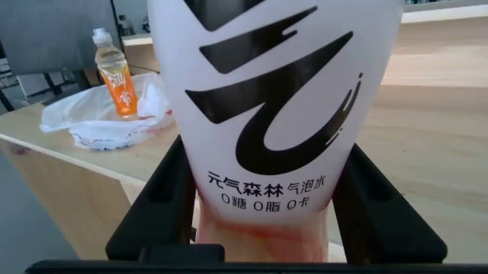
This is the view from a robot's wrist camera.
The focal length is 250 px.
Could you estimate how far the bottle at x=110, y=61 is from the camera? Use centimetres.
59.4 centimetres or so.
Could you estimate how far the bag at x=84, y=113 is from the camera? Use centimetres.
66.4 centimetres or so.
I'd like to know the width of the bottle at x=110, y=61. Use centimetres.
About 6.2 centimetres across.
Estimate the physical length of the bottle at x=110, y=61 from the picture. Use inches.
Estimated 8.5 inches.
